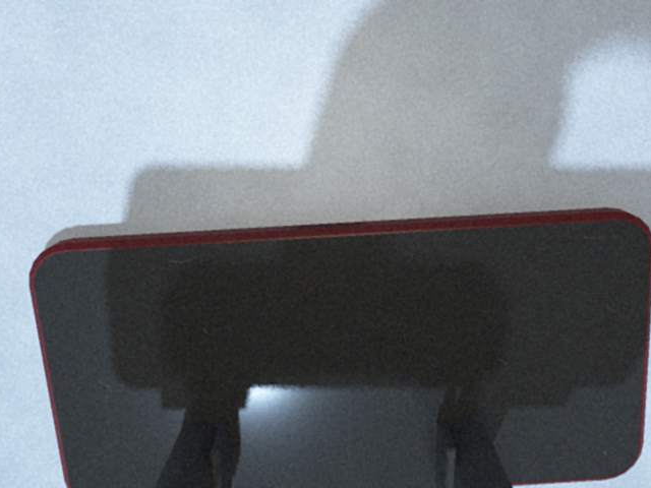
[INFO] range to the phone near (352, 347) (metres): 0.168
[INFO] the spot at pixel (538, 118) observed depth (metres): 0.162
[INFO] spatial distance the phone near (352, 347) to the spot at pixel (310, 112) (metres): 0.059
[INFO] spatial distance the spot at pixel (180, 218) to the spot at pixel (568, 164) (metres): 0.098
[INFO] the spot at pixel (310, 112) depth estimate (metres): 0.162
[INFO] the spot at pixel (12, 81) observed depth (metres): 0.162
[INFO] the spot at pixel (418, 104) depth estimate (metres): 0.161
